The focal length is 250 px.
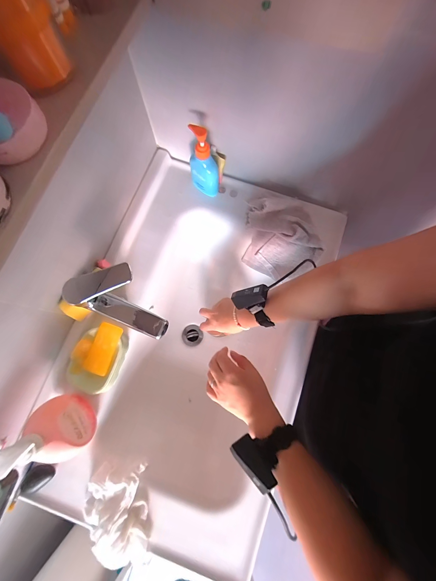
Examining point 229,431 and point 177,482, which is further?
point 229,431

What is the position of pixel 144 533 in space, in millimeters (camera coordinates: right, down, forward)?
(-136, 451, 457)

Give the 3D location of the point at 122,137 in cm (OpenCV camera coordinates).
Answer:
(-21.3, -34.0, 54.9)

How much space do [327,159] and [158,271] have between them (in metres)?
0.480

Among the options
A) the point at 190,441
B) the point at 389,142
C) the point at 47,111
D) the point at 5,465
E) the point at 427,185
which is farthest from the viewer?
the point at 190,441

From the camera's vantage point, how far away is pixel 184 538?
46.7 cm

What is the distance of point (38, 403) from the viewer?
0.483 m

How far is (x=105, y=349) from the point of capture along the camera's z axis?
0.503m

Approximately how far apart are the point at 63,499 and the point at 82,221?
545 millimetres

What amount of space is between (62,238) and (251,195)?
42.9 cm

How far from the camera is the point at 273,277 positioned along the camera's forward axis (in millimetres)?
667

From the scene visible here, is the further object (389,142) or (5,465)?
(389,142)

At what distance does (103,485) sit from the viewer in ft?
1.513

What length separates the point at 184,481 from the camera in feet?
1.686

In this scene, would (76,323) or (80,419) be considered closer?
(80,419)

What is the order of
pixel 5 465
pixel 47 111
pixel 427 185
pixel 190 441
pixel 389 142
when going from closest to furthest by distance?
1. pixel 47 111
2. pixel 5 465
3. pixel 389 142
4. pixel 427 185
5. pixel 190 441

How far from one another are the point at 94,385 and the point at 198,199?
1.617ft

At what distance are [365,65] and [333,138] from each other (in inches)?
5.27

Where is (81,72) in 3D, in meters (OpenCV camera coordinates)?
(-0.156, -0.247, 0.280)

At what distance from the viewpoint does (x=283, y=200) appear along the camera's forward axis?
1.932ft

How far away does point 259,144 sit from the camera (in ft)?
1.717

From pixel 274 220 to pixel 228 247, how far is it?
15.0 cm

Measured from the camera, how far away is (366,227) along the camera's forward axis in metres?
0.616
